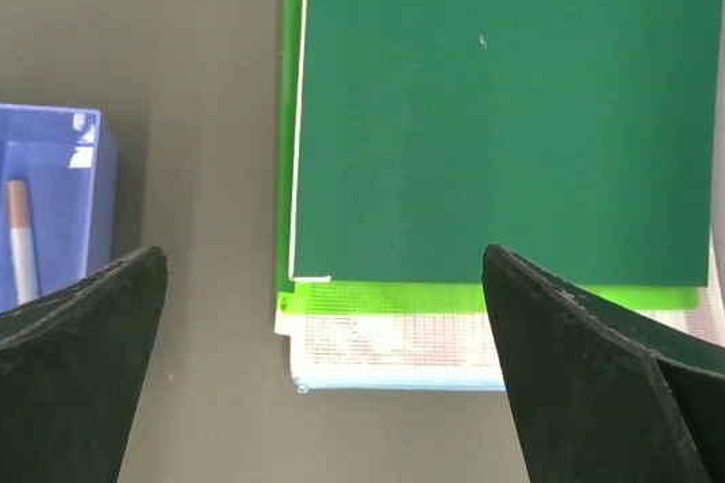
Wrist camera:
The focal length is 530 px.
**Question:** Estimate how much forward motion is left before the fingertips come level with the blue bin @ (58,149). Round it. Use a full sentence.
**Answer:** In the pointing direction, the distance still to close between the jaws and the blue bin @ (58,149) is 16 cm.

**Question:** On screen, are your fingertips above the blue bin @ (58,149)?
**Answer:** No.

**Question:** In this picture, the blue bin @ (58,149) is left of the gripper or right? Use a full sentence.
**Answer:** The blue bin @ (58,149) lies to the gripper's left.

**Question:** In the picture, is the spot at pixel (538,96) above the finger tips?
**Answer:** Yes.

